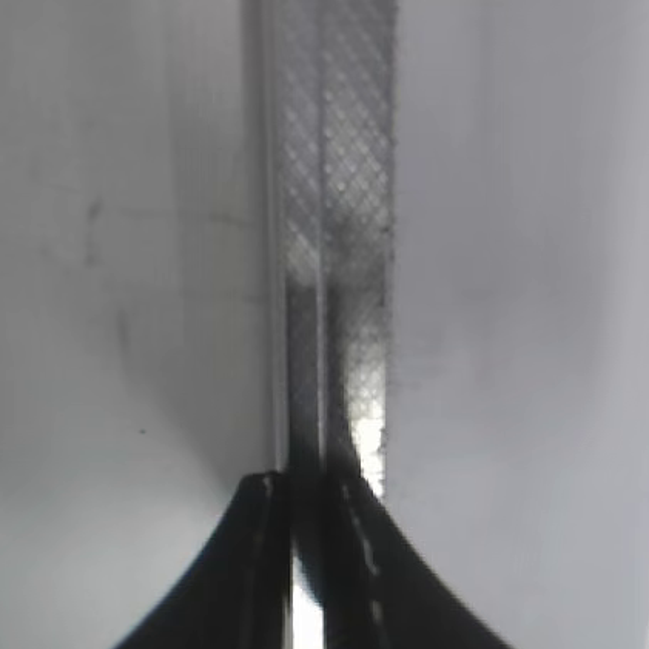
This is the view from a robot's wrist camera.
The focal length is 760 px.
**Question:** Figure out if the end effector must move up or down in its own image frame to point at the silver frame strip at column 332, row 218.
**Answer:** up

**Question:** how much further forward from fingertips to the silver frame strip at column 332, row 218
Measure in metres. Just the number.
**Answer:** 0.006

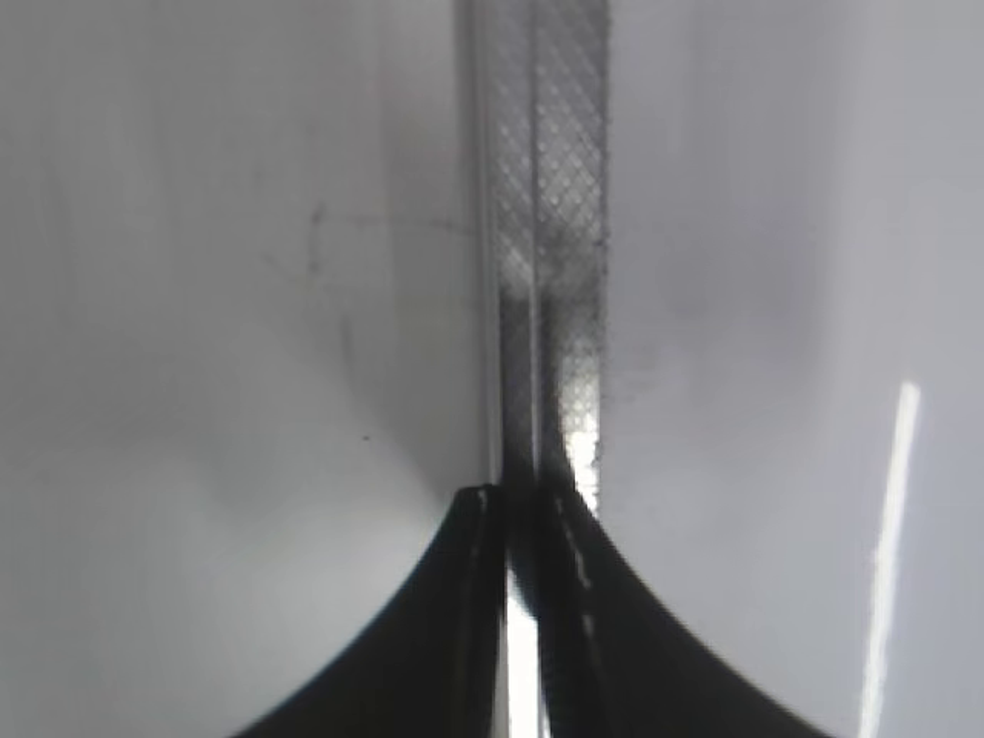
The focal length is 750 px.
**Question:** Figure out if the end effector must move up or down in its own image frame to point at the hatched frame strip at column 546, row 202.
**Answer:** up

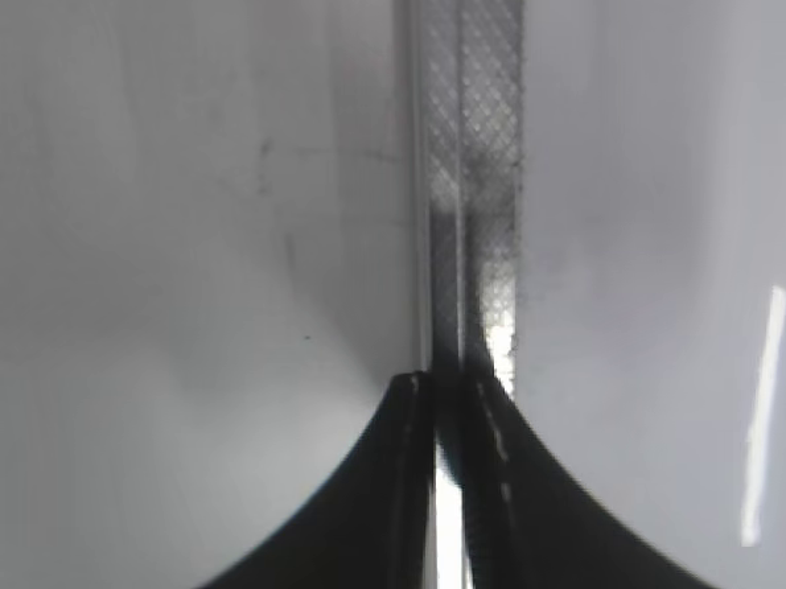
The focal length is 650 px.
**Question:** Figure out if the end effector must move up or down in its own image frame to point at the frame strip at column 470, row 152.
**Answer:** up

